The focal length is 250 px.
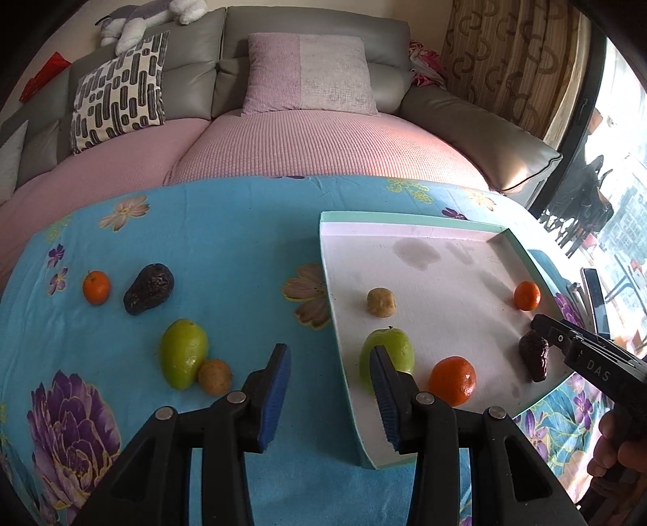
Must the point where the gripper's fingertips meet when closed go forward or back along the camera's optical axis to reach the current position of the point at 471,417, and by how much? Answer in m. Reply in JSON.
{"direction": "back", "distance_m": 0.064}

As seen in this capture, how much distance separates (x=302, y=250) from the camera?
25.1 centimetres

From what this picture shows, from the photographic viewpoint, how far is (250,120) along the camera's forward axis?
498 millimetres

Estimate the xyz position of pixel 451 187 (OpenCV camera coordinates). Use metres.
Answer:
(0.231, -0.183, 0.396)

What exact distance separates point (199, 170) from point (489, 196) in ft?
1.869

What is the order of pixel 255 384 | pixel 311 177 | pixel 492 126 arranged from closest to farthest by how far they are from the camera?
pixel 255 384 < pixel 311 177 < pixel 492 126

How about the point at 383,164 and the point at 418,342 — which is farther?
the point at 383,164

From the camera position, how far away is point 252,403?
0.236 feet

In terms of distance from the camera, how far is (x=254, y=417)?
0.224 ft

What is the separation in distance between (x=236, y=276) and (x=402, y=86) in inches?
39.19

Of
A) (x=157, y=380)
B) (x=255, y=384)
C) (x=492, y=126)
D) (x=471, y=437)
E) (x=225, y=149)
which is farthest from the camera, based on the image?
(x=492, y=126)

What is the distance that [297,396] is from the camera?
0.534ft

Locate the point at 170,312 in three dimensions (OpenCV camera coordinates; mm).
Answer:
(-140, 24, 187)

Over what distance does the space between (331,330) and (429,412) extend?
0.137m

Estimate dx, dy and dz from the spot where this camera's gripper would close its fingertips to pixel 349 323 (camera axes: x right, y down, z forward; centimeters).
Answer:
(1.8, -0.3, 7.2)

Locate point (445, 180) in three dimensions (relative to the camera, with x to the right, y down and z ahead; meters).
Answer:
(0.248, -0.222, 0.448)

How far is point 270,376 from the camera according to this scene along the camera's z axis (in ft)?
0.282

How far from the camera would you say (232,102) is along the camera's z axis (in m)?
0.633

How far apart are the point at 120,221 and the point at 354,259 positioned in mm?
314

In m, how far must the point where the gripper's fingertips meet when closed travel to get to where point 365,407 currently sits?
0.067

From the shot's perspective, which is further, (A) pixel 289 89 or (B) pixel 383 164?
(A) pixel 289 89

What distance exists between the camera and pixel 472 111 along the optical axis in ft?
1.822

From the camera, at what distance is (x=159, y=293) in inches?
7.08

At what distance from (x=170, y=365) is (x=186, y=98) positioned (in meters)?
0.891

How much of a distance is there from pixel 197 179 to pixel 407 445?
0.448 meters

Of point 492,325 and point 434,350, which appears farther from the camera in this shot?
point 492,325

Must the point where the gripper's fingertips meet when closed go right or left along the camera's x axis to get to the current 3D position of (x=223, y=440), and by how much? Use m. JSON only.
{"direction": "left", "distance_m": 0.029}
